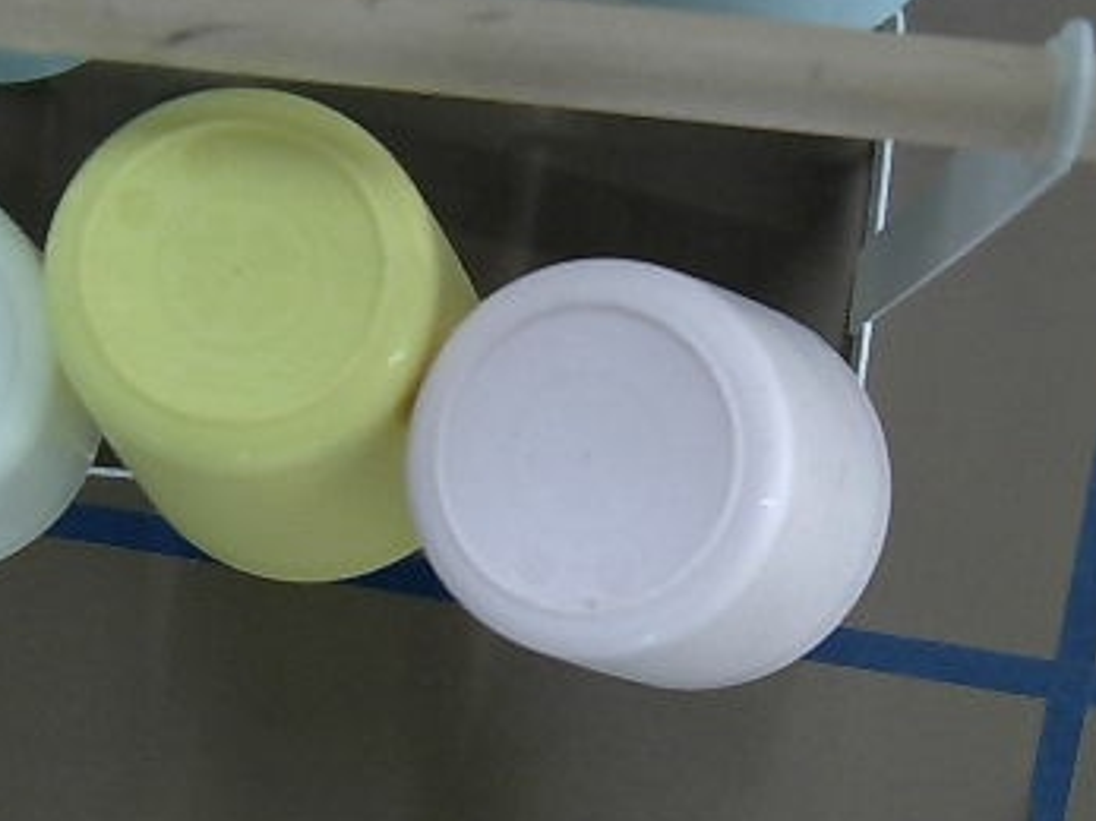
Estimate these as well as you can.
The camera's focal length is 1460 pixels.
### is the white cup at column 649, row 465 thinner than 4in across
Yes

### Can you estimate how far the pale wooden rod at column 257, row 23 is from the yellow cup at column 257, row 276? Tell me briefly.
Roughly 1.3in in a straight line.

